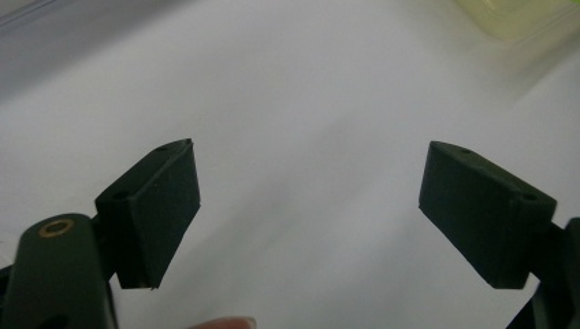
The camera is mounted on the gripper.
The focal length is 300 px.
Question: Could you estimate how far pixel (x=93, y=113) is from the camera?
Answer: The depth is 15.8 centimetres.

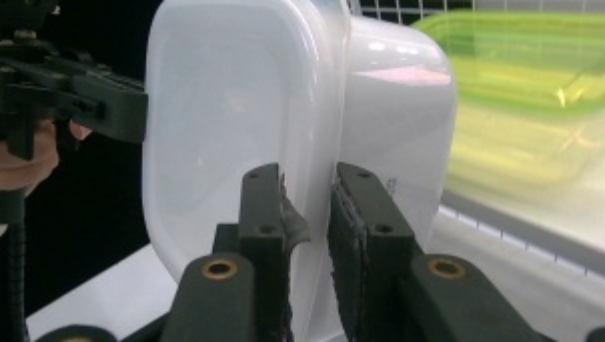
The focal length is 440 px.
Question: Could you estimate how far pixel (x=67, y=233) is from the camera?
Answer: The depth is 115.7 centimetres.

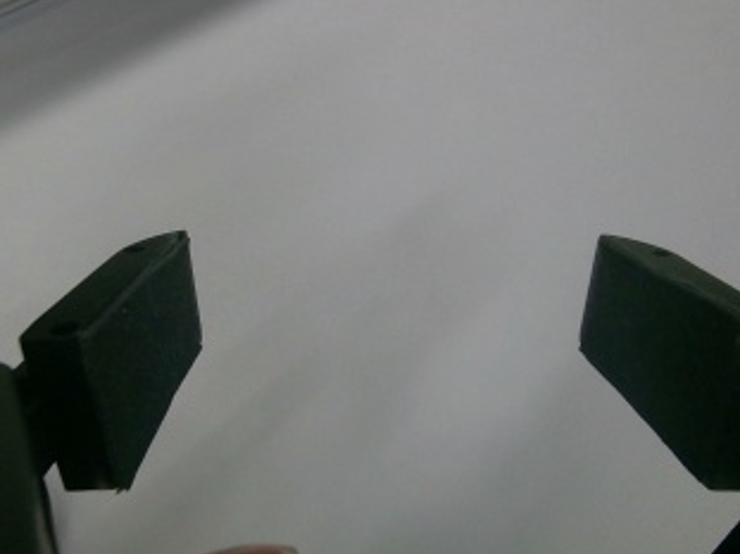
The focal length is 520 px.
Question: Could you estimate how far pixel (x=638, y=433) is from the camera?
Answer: The depth is 16.6 centimetres.

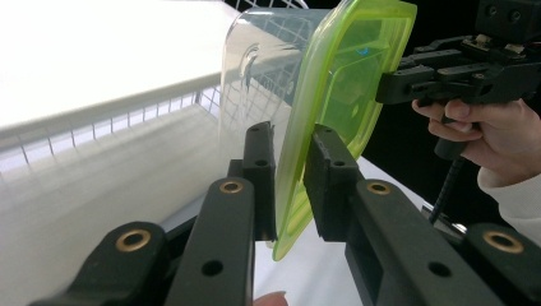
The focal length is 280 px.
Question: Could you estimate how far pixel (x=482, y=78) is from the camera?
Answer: The depth is 18.7 centimetres.

